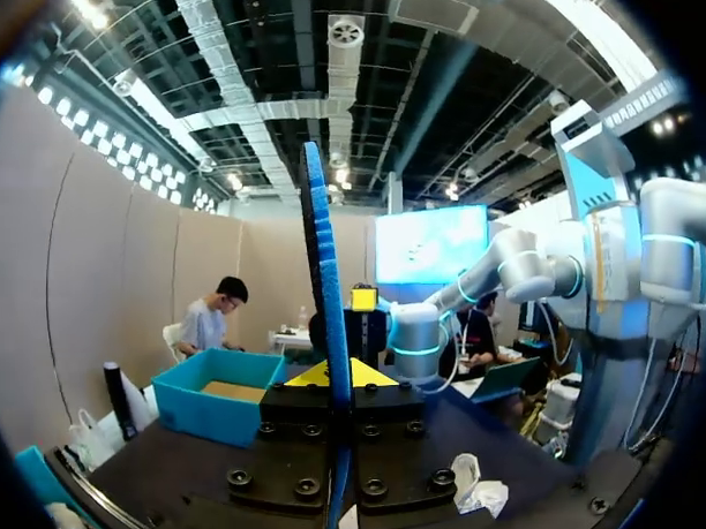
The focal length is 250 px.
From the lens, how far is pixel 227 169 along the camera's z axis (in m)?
5.965

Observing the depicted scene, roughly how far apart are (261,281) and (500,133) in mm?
5830

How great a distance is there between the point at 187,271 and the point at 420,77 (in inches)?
197.15

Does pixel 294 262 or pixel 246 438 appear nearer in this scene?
pixel 246 438

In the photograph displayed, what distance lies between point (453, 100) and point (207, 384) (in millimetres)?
5476

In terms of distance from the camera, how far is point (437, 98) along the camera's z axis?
3573 mm

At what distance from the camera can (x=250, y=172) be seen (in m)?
6.269

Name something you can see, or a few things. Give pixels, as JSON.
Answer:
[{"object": "insole", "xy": [325, 296]}]

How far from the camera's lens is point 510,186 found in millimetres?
5701

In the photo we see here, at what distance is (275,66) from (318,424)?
4.841 meters

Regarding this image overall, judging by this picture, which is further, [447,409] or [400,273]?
[400,273]

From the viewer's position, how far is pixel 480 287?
1.861 ft

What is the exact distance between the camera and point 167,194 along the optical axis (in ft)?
15.659

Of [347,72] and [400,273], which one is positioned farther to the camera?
[347,72]

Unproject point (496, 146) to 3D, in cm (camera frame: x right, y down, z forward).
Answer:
(344.2, -279.5, 459.1)

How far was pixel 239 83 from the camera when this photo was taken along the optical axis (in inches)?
112.11

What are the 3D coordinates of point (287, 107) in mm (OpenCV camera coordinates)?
(-1187, -2925, 3746)

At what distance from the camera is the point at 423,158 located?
6047mm
